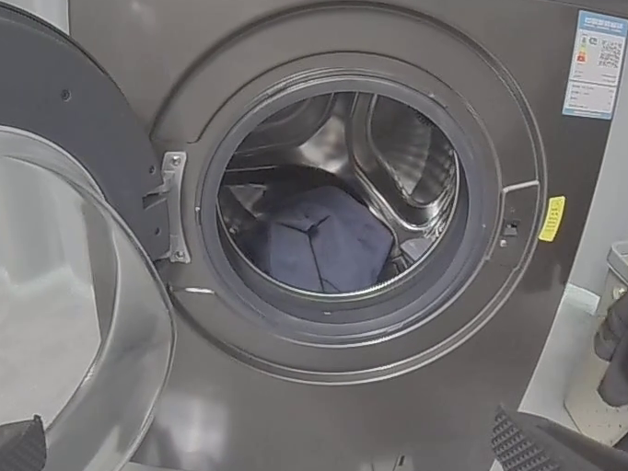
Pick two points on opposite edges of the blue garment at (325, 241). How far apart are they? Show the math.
Physical size ≈ 20.1 cm
Edges: (266, 218), (385, 264)
Size in the image = sqrt((385 - 266)^2 + (264 - 218)^2) = 128 px
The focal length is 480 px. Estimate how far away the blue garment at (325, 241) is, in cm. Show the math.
Depth = focal length * physical size / size in the image = 480 * 20.1 / 128 = 75.4 cm
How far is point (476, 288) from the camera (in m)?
0.540
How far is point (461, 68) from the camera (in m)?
0.453
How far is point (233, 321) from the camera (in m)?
0.580
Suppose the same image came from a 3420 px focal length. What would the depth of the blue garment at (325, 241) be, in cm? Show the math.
Depth = focal length * physical size / size in the image = 3420 * 20.1 / 128 = 537.0 cm
